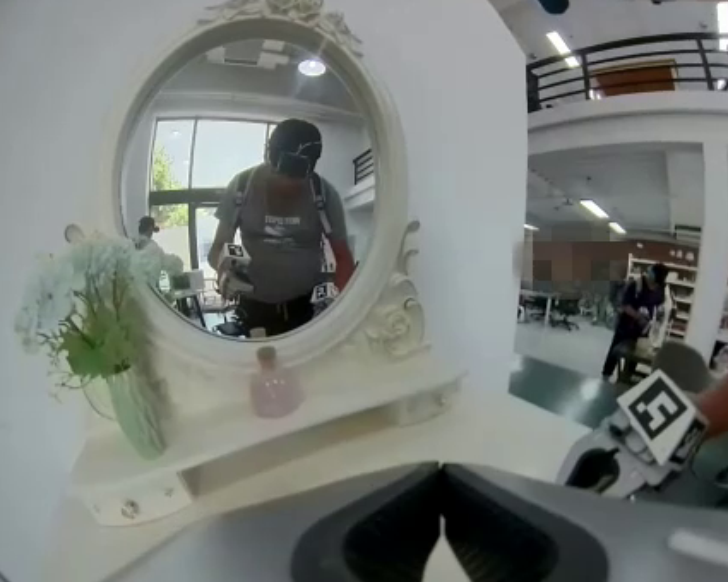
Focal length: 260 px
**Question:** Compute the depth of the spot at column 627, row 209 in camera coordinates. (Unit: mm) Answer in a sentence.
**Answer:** The spot at column 627, row 209 is at a depth of 2195 millimeters.

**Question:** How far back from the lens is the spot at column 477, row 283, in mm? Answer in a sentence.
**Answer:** Looking through the camera, the spot at column 477, row 283 is about 851 millimeters away.

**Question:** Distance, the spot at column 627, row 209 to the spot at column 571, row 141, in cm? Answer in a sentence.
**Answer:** distance from the spot at column 627, row 209 to the spot at column 571, row 141 is roughly 128.5 centimeters

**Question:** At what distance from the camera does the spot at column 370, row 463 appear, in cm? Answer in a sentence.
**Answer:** The spot at column 370, row 463 appears at a camera distance of 38.0 centimeters.

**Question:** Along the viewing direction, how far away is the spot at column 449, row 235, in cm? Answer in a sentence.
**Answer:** In this image, the depth of the spot at column 449, row 235 is roughly 79.3 centimeters.

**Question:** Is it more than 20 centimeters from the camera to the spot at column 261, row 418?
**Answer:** yes

